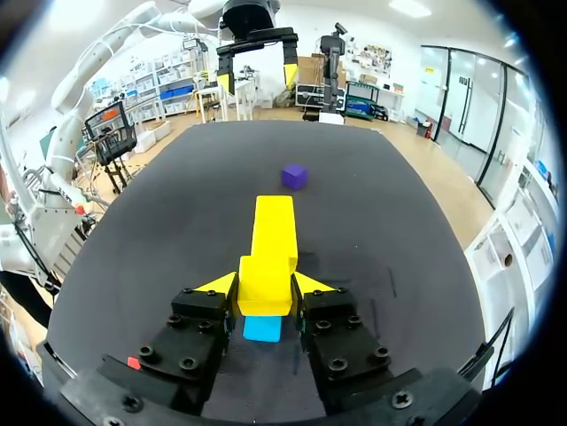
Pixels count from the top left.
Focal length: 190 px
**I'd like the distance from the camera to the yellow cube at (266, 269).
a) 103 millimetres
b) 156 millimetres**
a

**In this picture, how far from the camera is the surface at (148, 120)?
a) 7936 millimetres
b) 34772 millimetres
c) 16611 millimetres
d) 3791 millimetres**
d

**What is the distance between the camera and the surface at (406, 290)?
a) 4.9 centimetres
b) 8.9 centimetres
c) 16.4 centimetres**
c

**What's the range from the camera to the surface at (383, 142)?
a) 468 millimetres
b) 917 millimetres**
a

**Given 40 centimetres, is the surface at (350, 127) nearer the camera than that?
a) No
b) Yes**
a

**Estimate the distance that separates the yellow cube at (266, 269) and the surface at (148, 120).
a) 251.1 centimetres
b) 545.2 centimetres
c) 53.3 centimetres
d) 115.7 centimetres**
b

